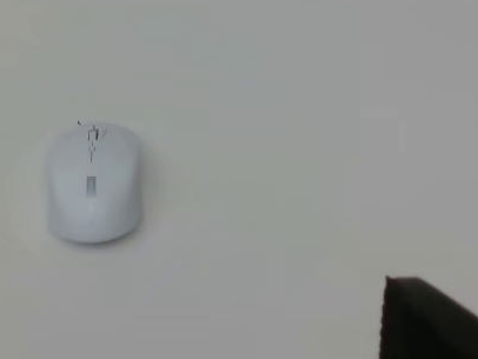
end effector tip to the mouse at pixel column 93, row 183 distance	0.313 meters.
